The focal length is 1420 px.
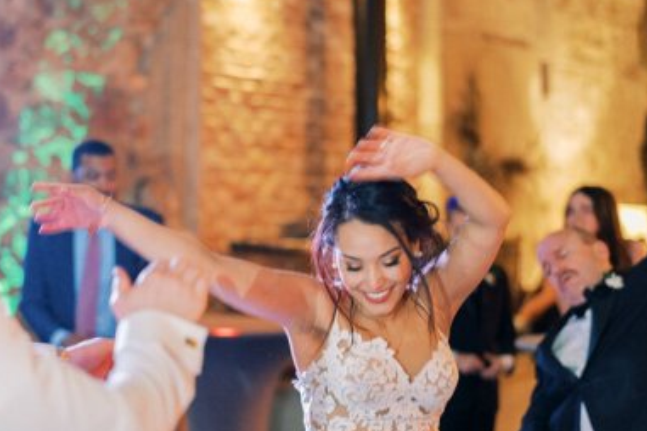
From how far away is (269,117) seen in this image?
316 inches

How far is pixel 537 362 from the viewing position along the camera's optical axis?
13.6 ft

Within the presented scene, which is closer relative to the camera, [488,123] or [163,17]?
[163,17]

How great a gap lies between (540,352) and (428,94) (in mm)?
5707

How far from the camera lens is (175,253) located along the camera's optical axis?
2620mm

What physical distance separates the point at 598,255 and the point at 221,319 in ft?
7.67

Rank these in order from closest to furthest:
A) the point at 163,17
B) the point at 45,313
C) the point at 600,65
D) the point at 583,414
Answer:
the point at 583,414 → the point at 45,313 → the point at 163,17 → the point at 600,65

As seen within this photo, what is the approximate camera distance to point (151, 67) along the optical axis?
290 inches

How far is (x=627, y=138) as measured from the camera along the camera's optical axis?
13411mm

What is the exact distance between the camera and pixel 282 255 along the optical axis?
26.0ft

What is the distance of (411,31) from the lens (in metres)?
9.51

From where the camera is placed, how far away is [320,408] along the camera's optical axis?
10.5ft

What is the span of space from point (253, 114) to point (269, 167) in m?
0.32

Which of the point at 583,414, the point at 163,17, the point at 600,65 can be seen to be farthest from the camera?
the point at 600,65

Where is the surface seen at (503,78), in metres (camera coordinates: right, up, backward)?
(1.39, 1.06, -11.13)

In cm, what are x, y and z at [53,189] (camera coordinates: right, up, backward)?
(-49, 5, -258)

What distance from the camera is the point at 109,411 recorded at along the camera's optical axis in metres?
1.68

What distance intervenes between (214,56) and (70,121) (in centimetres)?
105

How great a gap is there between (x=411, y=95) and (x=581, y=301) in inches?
216

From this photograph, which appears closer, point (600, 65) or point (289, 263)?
point (289, 263)

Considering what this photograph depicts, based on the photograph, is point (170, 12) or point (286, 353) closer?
point (286, 353)

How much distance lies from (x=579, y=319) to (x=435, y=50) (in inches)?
232

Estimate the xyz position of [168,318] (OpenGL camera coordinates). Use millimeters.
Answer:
(-197, -131, -1808)
